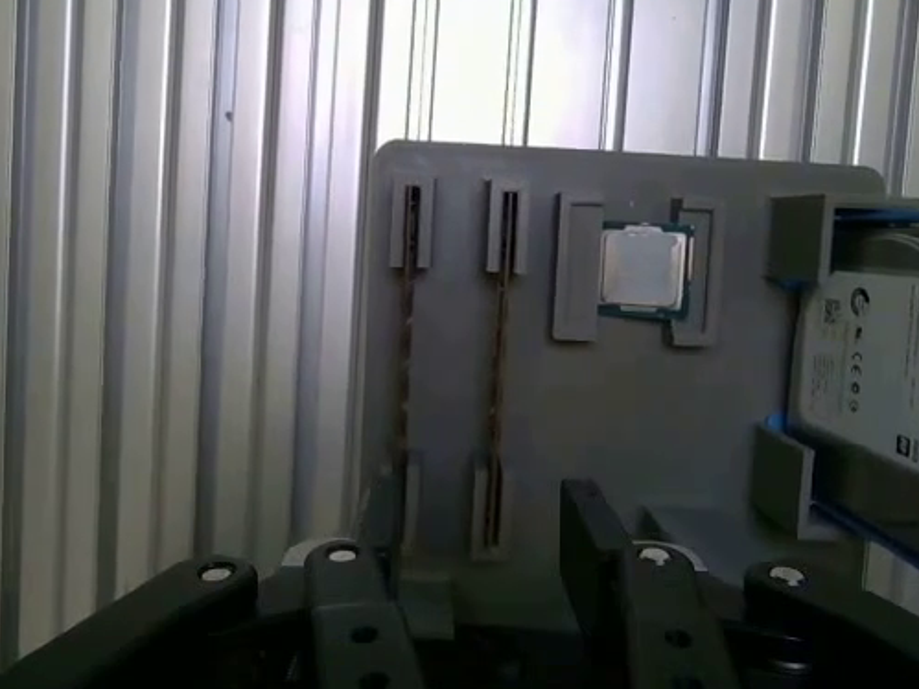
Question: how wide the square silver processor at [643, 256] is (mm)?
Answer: 32mm

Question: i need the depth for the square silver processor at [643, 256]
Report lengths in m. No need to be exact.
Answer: 0.28m

